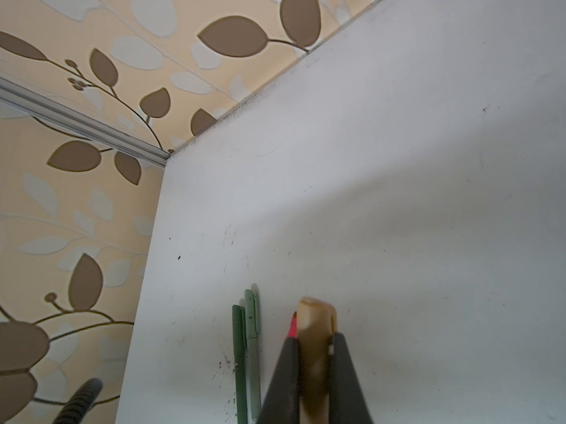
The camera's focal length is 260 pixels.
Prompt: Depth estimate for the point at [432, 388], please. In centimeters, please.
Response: about 19.8 centimeters

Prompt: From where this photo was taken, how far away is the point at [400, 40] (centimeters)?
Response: about 30.4 centimeters

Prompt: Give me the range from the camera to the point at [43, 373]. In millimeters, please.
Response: about 542 millimeters

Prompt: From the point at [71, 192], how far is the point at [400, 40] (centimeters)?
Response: about 70.8 centimeters

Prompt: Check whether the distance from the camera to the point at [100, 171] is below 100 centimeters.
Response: yep

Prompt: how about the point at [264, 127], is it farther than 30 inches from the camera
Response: nope

